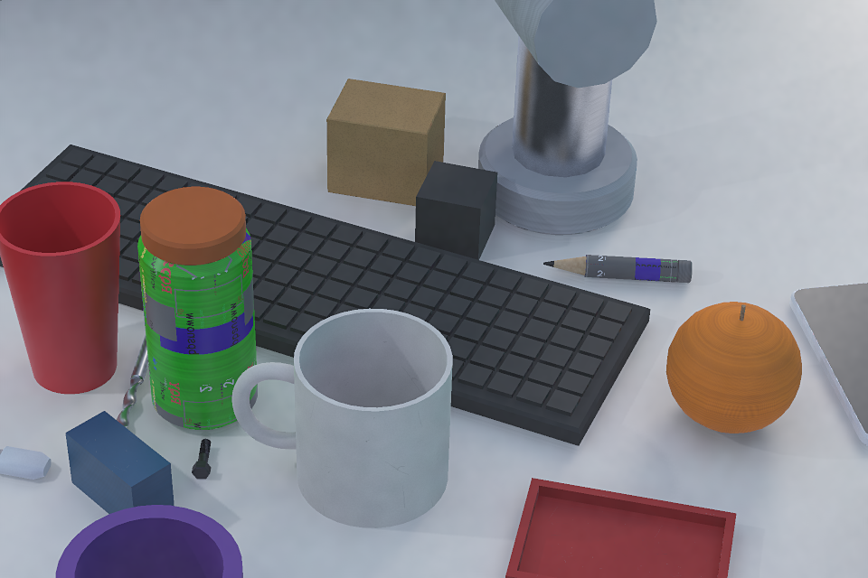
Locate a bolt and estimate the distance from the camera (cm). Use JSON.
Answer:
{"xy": [202, 463], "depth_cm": 108.5}

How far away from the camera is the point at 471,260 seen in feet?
4.06

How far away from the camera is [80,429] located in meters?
1.06

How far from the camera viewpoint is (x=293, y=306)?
46.82 inches

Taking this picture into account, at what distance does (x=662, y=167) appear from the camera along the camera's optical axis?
4.436 ft

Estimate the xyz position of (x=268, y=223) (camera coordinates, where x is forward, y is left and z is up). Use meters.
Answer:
(1.258, 0.111, 0.044)

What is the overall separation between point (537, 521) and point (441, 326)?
0.17m

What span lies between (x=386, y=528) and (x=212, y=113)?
1.468 ft

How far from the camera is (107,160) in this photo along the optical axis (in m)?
1.31

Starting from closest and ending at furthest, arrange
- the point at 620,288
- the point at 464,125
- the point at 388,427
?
1. the point at 388,427
2. the point at 620,288
3. the point at 464,125

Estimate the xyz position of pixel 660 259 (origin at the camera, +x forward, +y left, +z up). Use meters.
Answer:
(1.241, -0.149, 0.019)

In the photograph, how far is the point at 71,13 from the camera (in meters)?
1.50

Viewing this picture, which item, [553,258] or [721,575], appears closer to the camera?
[721,575]

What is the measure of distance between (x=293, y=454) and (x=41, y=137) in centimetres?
38.7

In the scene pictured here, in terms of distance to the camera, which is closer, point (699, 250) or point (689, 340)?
point (689, 340)

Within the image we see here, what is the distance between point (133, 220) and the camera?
4.134 ft

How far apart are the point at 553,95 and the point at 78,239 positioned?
0.33 m

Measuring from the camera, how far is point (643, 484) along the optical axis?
1.09 metres

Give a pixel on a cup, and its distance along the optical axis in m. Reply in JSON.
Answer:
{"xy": [64, 284], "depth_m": 1.081}
